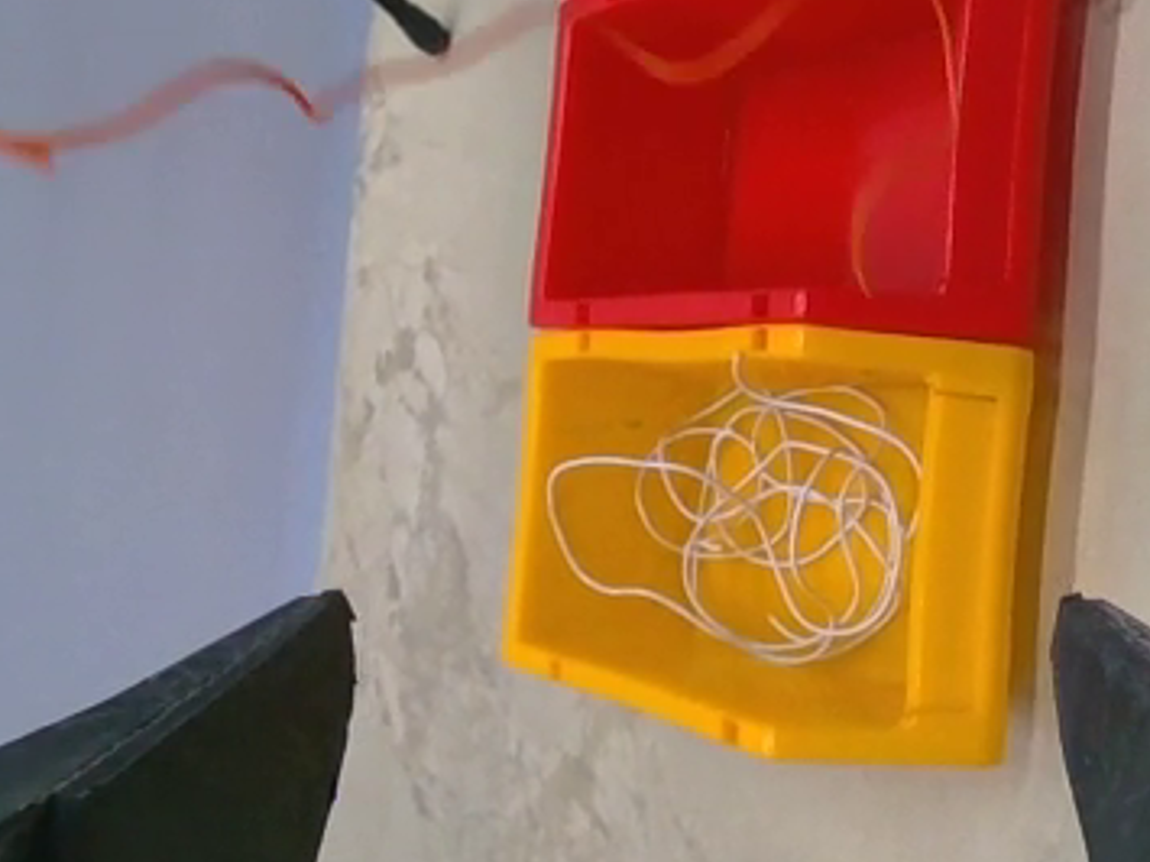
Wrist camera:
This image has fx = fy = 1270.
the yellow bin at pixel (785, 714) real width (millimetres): 121
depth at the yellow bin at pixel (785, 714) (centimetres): 36
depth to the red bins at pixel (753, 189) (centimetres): 49
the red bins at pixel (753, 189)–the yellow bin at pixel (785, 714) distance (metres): 0.21
